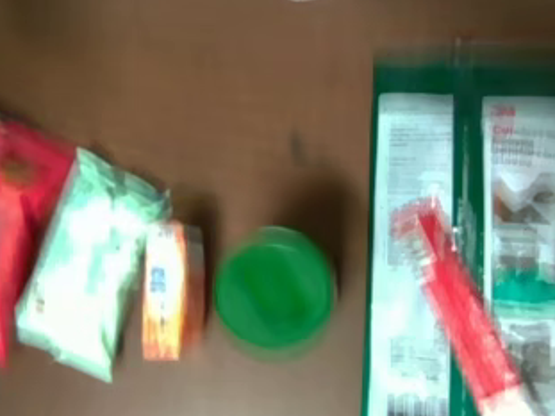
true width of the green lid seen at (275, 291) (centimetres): 6.5
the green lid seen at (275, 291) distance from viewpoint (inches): 12.6
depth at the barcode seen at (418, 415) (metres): 0.352
